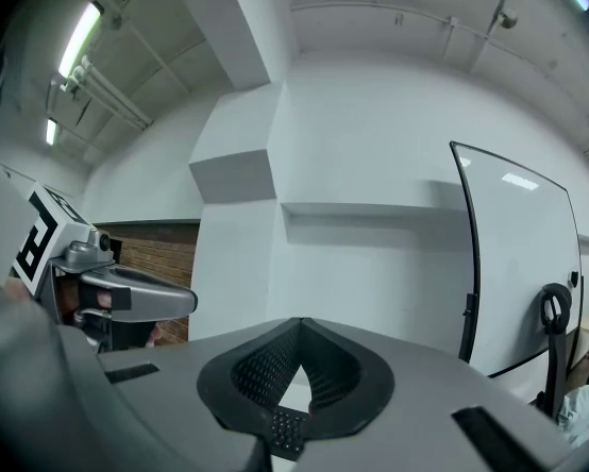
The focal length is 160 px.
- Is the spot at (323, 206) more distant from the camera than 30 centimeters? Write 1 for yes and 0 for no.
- 1
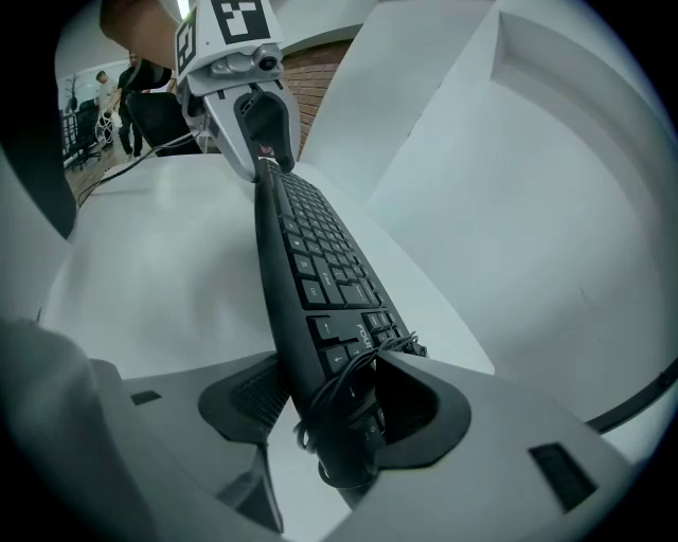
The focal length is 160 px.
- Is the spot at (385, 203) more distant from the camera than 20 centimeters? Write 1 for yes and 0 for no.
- 1
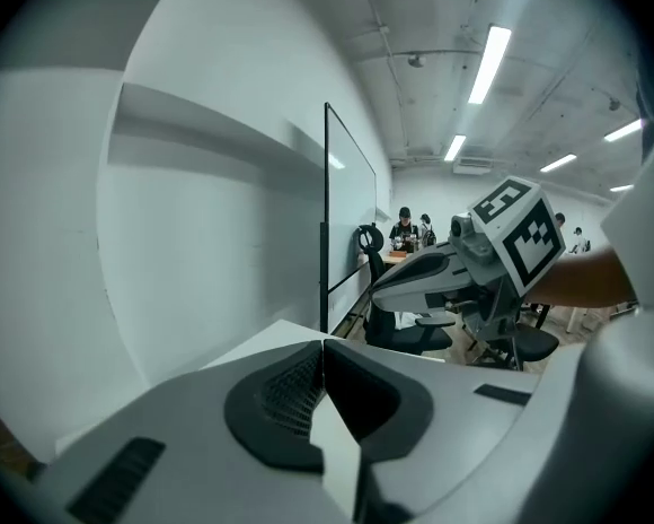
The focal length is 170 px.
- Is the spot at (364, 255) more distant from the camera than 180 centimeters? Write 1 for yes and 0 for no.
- 0
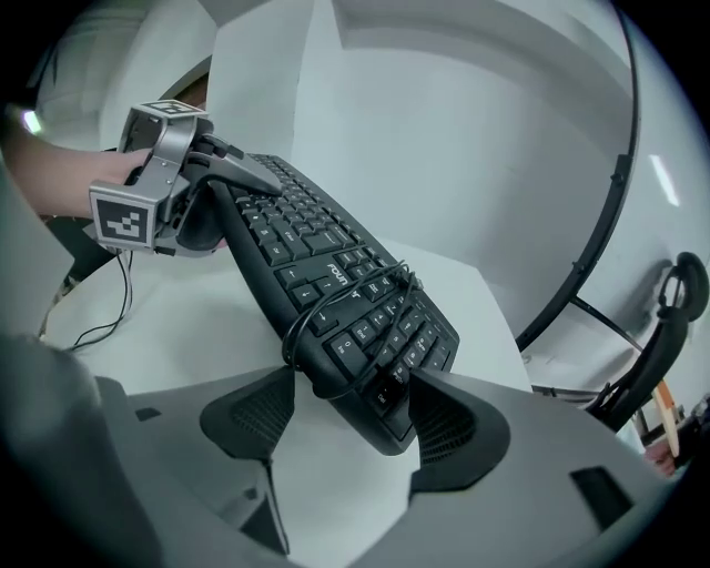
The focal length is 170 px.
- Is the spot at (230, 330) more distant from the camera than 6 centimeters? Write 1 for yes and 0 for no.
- 1
